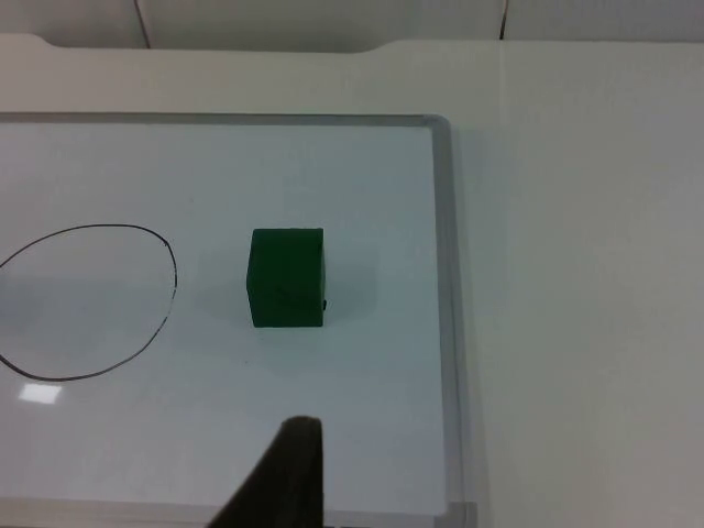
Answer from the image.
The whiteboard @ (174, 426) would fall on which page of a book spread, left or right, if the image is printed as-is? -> Left.
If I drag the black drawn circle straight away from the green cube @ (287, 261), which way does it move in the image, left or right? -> Left.
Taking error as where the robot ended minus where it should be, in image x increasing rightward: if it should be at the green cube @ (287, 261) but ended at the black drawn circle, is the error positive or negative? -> Negative.
